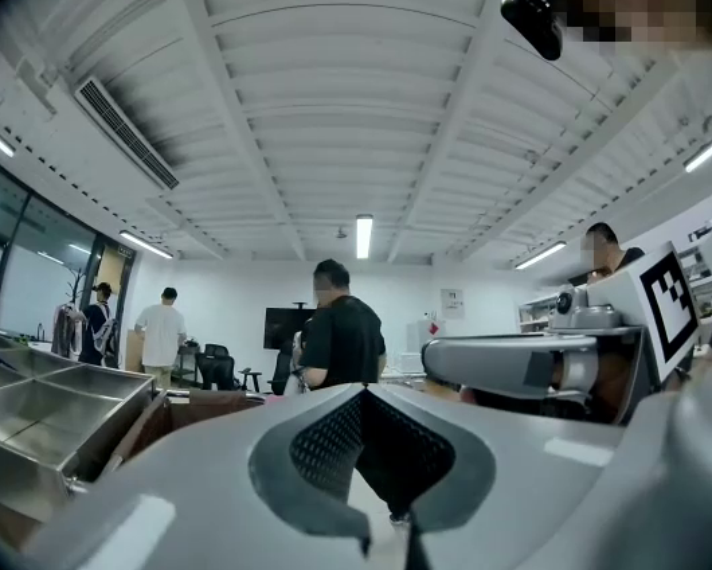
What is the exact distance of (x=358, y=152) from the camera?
6.315 ft

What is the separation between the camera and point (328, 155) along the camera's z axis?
1944 mm

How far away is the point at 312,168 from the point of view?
2.111m

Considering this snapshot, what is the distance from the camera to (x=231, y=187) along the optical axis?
90.26 inches
